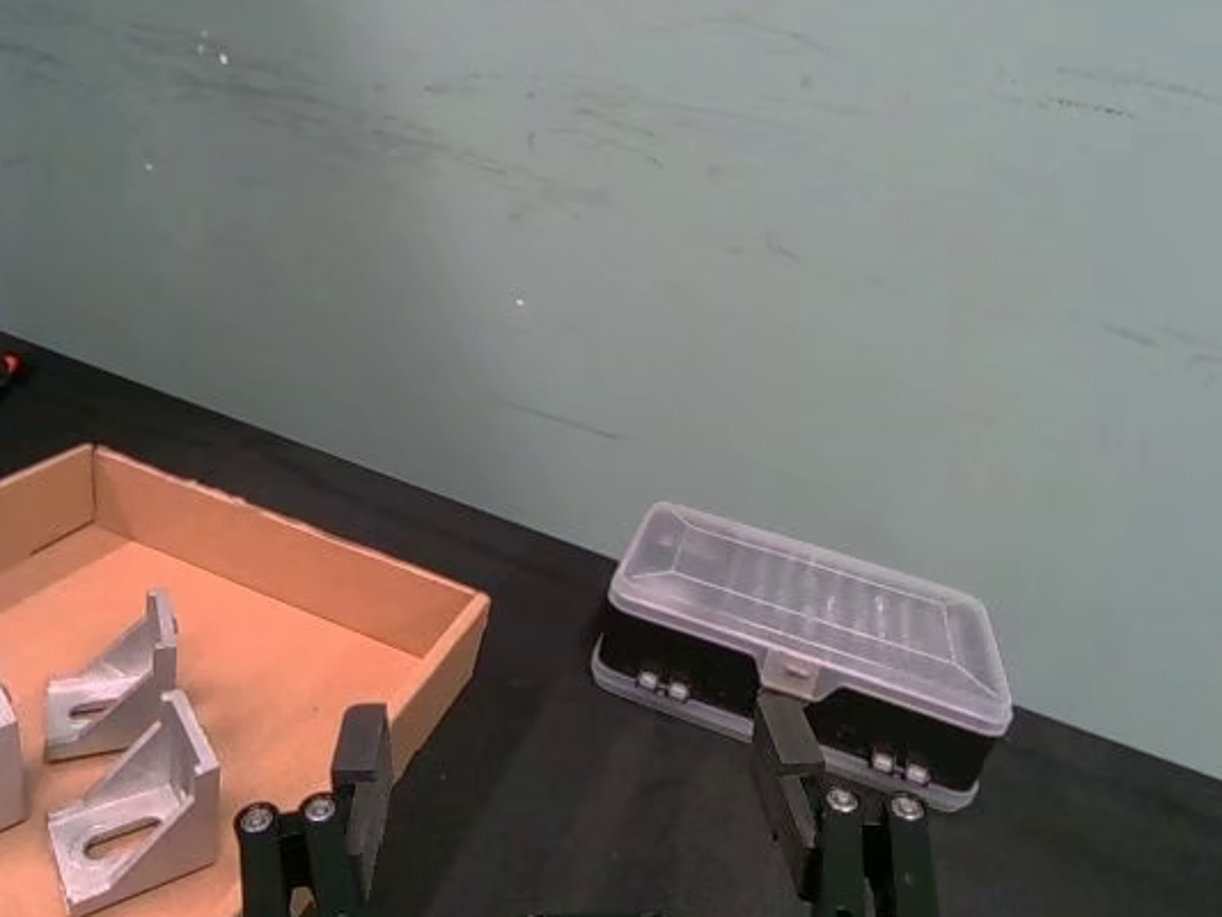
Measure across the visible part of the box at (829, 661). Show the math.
Physical size ≈ 15.3 cm
Endpoints: (610, 591), (1010, 719)
Apparent size = √((1010 − 610)² + (719 − 591)²) = 420 px
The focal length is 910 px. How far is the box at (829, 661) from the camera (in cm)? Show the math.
Distance = focal length × physical size ÷ apparent size = 910 × 15.3 ÷ 420 = 33.1 cm
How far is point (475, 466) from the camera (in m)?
0.820
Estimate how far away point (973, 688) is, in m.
0.339
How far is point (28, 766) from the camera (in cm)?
28.7
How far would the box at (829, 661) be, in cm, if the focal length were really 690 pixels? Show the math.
Distance = focal length × physical size ÷ apparent size = 690 × 15.3 ÷ 420 = 25.1 cm
